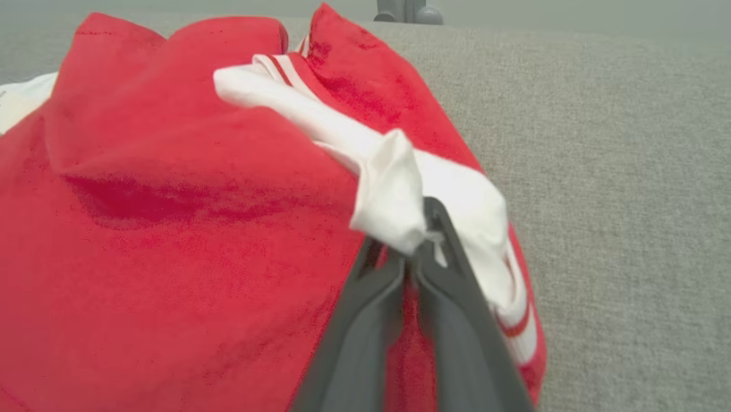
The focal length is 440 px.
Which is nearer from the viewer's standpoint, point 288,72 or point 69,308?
point 69,308

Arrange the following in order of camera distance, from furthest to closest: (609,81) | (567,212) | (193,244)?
(609,81)
(567,212)
(193,244)

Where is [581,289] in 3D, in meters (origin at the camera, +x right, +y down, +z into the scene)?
(0.072, 0.028, 0.145)

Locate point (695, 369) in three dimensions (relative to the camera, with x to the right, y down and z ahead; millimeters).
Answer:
(97, 48, 125)

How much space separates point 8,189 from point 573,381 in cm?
20.4

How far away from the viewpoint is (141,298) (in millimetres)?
137

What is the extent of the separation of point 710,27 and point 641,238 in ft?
1.853

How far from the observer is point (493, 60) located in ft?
0.860

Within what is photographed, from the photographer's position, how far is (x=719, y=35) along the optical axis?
529mm

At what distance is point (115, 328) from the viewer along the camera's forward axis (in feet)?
0.434

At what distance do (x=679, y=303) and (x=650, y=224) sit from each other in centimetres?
3.3

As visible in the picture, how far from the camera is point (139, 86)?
0.589ft

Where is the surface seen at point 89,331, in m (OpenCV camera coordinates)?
(-0.078, 0.036, 0.132)

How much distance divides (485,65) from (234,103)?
0.160 metres

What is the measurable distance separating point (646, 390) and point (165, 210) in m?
0.157

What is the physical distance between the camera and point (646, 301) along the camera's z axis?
0.140 m

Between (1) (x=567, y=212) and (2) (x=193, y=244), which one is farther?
(1) (x=567, y=212)

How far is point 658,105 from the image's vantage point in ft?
0.698

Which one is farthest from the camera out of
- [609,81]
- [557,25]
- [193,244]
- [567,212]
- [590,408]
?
[557,25]

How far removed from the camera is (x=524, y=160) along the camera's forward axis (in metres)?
0.189

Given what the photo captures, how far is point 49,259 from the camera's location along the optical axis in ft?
0.487

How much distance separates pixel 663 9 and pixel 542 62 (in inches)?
16.71

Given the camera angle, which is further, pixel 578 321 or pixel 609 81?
pixel 609 81
